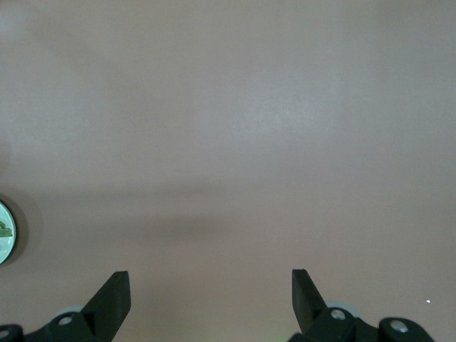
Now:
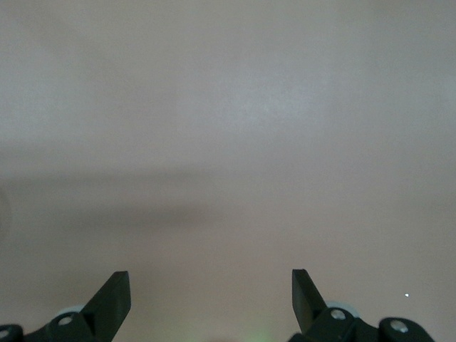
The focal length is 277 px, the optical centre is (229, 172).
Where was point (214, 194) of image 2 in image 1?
[231, 202]
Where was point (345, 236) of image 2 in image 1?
[360, 241]
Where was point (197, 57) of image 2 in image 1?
[211, 73]
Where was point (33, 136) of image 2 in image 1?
[63, 151]
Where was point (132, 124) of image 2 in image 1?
[152, 137]
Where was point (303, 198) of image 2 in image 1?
[317, 204]
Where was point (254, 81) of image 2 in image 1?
[266, 93]
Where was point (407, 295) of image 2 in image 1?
[428, 301]
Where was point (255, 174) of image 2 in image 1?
[269, 182]
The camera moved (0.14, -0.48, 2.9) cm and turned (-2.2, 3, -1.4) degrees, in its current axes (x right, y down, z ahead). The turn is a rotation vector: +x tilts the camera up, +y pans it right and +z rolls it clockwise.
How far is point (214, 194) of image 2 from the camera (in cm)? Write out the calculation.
In image 1: (231, 202)
Lens distortion: small
Corrected for the turn = (231, 202) rotated by (2.2, -3, 1.4) degrees = (216, 191)
Parallax in y = 191 − 194 = -3 px, too small to triangulate
Estimated depth ≈ 63.5 cm
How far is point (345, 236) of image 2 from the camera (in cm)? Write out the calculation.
In image 1: (360, 241)
Lens distortion: small
Corrected for the turn = (360, 241) rotated by (2.2, -3, 1.4) degrees = (340, 231)
Parallax in x = 340 − 345 = -5 px, too small to triangulate
Estimated depth ≈ 65.9 cm
